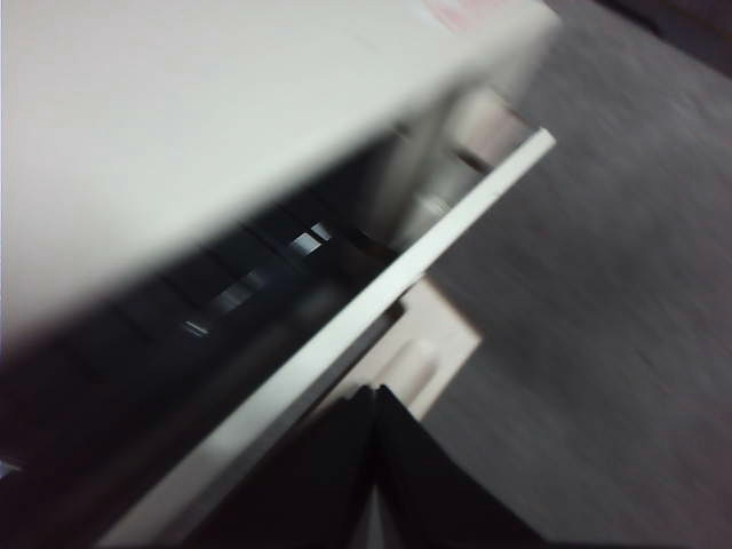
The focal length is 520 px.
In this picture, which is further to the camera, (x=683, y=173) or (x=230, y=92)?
(x=683, y=173)

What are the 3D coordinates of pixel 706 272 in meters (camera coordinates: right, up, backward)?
(0.280, 0.002, -0.441)

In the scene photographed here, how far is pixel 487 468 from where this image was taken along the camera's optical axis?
306mm

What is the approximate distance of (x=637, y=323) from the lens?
39.4 centimetres

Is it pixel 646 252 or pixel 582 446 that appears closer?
pixel 582 446

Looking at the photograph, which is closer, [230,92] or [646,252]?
[230,92]

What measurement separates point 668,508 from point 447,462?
30.7cm

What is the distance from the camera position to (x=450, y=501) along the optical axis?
73mm

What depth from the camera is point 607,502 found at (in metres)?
0.309

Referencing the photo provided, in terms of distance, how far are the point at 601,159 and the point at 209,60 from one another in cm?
45.1

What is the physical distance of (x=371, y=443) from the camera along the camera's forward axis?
106mm

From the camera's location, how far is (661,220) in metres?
0.470

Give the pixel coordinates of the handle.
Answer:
[429, 344]

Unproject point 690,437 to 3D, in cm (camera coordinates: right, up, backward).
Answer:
(21.0, -10.8, -34.7)

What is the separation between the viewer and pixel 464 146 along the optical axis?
9.67 inches

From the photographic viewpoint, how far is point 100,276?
3.92 inches

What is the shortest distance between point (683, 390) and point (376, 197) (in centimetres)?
27.6

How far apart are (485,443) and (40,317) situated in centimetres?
27.1
